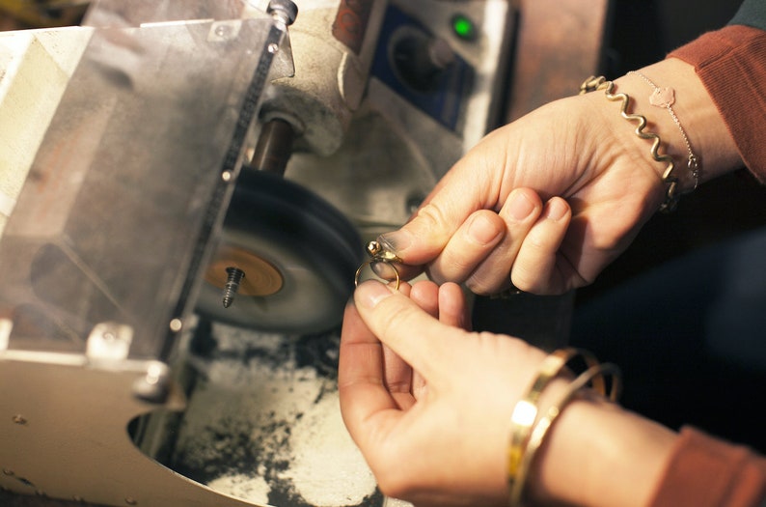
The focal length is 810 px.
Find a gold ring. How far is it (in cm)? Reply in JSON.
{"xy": [370, 267], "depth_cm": 38.6}
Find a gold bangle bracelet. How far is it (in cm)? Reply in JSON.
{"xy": [552, 417], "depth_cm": 27.3}
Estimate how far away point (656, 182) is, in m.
0.389
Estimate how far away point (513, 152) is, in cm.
37.5
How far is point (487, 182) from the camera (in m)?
0.376
